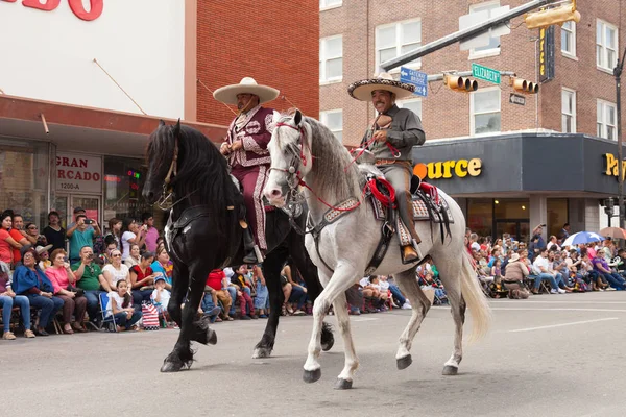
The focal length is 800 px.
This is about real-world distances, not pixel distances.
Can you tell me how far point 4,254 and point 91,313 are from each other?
1798 millimetres

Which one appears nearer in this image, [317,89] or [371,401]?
[371,401]

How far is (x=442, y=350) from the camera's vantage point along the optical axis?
995 cm

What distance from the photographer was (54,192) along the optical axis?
18828mm

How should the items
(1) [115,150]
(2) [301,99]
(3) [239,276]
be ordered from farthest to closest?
(2) [301,99]
(1) [115,150]
(3) [239,276]

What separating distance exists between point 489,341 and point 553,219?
85.3 ft

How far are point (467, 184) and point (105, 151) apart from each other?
18262 millimetres

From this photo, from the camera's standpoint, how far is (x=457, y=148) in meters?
34.0

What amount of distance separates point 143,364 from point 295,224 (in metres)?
2.51

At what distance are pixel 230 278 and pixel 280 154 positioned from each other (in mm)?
10010

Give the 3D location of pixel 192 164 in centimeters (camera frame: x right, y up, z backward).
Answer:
(-129, 48, -859)

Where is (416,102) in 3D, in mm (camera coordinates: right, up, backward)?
(4660, 4753, -35906)

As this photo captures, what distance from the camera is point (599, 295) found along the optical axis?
79.3ft

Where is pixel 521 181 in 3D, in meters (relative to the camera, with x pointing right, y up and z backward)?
(8.38, 1.07, -32.22)

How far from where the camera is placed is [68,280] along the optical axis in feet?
44.8

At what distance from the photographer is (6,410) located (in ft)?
20.6

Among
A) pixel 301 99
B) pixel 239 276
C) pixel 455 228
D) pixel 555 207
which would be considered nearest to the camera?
pixel 455 228

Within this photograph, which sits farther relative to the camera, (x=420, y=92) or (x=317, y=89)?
(x=317, y=89)

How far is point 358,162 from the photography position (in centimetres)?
820

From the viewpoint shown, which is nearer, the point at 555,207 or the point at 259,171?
the point at 259,171

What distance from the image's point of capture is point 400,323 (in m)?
14.9

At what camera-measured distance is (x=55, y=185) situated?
62.0 feet

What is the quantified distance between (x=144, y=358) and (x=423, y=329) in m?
5.02
